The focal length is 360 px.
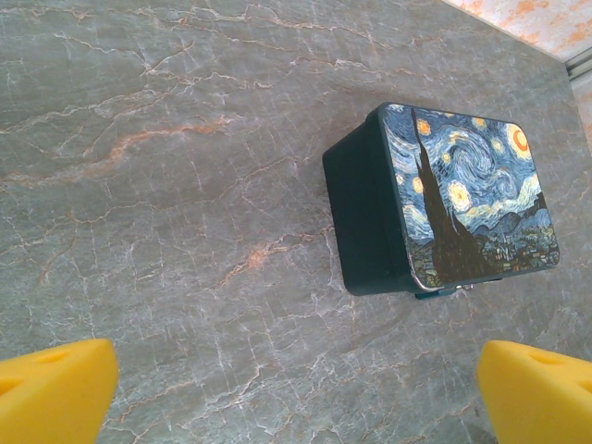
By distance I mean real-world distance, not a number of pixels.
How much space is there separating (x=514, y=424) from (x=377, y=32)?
1.289 ft

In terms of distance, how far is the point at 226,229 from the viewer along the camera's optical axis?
9.78 inches

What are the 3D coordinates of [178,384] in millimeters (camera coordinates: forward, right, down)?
(211, -66, 94)

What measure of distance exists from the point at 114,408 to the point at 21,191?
0.421 ft

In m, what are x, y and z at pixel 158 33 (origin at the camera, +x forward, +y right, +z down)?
(0.262, -0.097, -0.137)

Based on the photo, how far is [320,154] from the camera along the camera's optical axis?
11.97 inches

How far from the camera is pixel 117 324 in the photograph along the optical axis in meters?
0.20

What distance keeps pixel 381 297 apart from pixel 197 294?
0.490 feet

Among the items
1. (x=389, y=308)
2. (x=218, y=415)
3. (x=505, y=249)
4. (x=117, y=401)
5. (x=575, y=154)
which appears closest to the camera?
(x=117, y=401)

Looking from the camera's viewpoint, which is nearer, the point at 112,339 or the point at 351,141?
the point at 112,339

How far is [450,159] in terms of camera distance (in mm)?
261

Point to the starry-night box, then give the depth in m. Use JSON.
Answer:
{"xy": [472, 198], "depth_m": 0.262}

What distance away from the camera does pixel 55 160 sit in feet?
0.69

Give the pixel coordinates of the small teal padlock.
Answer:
(441, 292)

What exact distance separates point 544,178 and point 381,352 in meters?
0.36

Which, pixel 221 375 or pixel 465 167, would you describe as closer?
pixel 221 375

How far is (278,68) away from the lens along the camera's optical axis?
1.006 ft

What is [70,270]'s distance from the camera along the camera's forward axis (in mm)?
200

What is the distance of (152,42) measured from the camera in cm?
25.8
